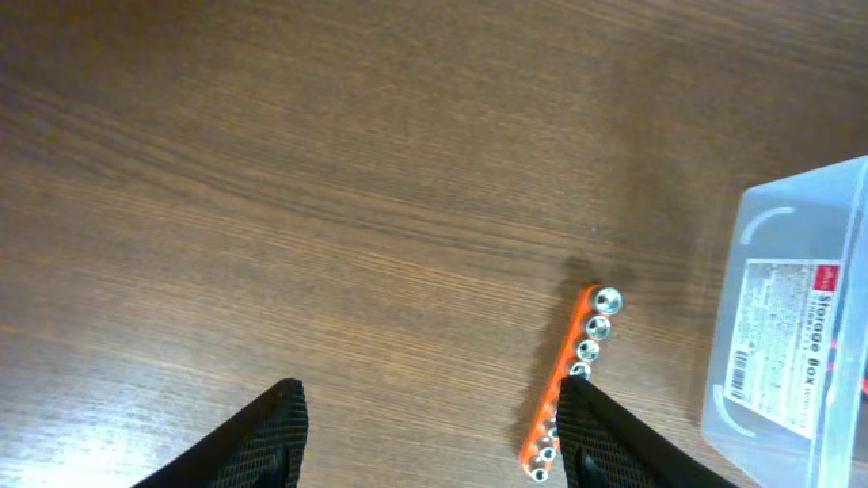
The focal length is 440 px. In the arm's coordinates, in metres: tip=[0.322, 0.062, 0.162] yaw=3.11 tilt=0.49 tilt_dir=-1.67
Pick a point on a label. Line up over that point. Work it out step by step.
Label: pixel (788, 300)
Spot straight below the gripper: (423, 310)
Error right in the image ≈ 0.174 m
Error up in the image ≈ 0.012 m
Image right, in the arm's axes = (cos(yaw), sin(yaw)) = (cos(3.11), sin(3.11)) = (-1.000, 0.032)
Image up, in the arm's axes = (-sin(yaw), cos(yaw)) = (-0.032, -1.000)
Move = error right × image right + error up × image up = 0.174 × (-1.000, 0.032) + 0.012 × (-0.032, -1.000) = (-0.174, -0.006) m
Goal = tip + move = (0.322, 0.062) + (-0.174, -0.006) = (0.148, 0.056) m
Distance to move = √((-0.174)² + (-0.006)²) = 0.174 m
Lined up before moving (within 0.02 m)? 0.174 ≥ 0.02, so no
